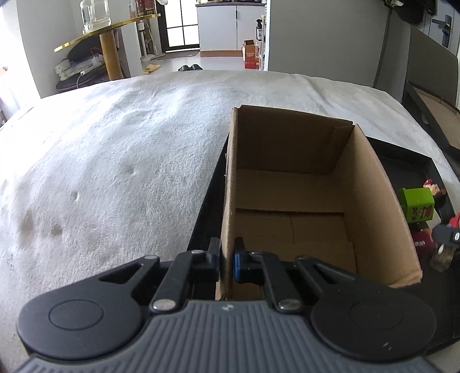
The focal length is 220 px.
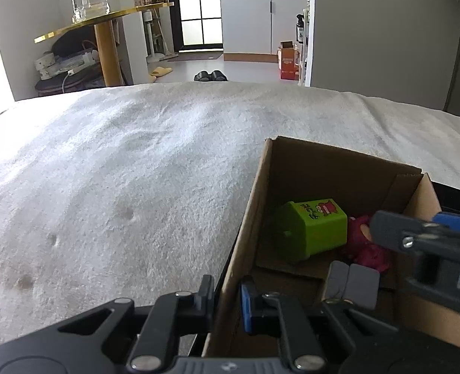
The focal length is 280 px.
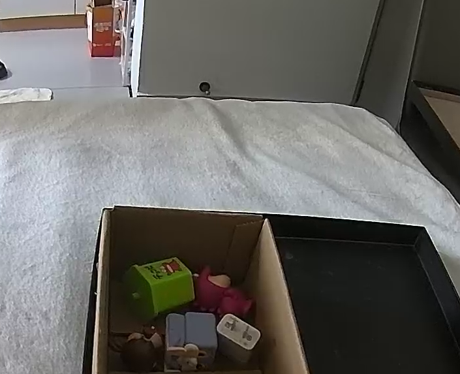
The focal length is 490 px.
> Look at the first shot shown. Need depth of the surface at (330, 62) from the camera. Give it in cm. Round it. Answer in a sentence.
Relative to the camera, the surface at (330, 62) sits at a depth of 118 cm.
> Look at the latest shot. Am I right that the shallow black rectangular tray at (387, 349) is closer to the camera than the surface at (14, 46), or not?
Yes
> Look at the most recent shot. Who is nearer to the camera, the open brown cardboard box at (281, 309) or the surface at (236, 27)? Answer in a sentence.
Between the surface at (236, 27) and the open brown cardboard box at (281, 309), the nearer to the camera turns out to be the open brown cardboard box at (281, 309).
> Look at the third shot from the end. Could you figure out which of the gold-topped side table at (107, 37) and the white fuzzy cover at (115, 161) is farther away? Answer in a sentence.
Seen from the camera, of the gold-topped side table at (107, 37) and the white fuzzy cover at (115, 161) the further one is the gold-topped side table.
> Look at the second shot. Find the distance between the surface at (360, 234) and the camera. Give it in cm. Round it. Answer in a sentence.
Looking through the camera, the surface at (360, 234) is about 22 cm away.
